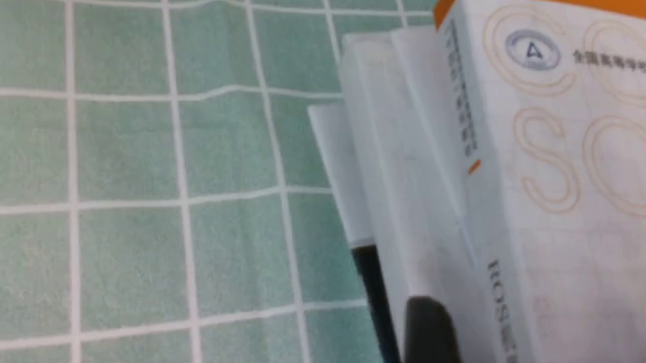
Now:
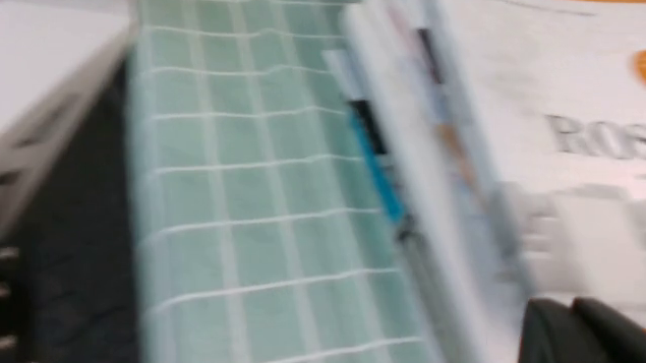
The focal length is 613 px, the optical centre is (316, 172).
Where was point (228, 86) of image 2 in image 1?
[129, 134]
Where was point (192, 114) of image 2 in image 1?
[47, 205]
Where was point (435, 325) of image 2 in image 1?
out of view
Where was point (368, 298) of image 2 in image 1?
out of view
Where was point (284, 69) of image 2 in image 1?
[243, 92]
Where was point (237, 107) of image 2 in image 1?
[141, 184]
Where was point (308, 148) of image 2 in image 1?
[269, 282]
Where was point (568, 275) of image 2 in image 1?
out of view
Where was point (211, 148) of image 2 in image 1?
[73, 291]
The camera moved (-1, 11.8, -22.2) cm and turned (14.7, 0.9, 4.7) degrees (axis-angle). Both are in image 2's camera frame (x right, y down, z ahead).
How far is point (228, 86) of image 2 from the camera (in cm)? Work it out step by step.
Same point in image 1: (129, 134)
Lens distortion: small
Without the rotation = (129, 134) rotated by (-14.7, -0.9, -4.7) degrees = (118, 309)
Parallax in y = 309 - 86 = 223 px
Pixels from centre = 309 - 172 = 137 px
Depth = (focal length * move down - pixels from centre * move ahead) / parallax = (613 * 11.8 - 137 * (-22.2)) / 223 = (7233.4 - (-3041.4)) / 223 = 10274.8 / 223 = 46.1 cm
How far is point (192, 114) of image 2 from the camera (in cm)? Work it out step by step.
Same point in image 1: (47, 205)
Lens distortion: small
Without the rotation = (47, 205) rotated by (-14.7, -0.9, -4.7) degrees = (31, 394)
Parallax in y = 394 - 114 = 280 px
Pixels from centre = 394 - 172 = 222 px
Depth = (focal length * move down - pixels from centre * move ahead) / parallax = (613 * 11.8 - 222 * (-22.2)) / 280 = (7233.4 - (-4928.4)) / 280 = 12161.8 / 280 = 43.4 cm
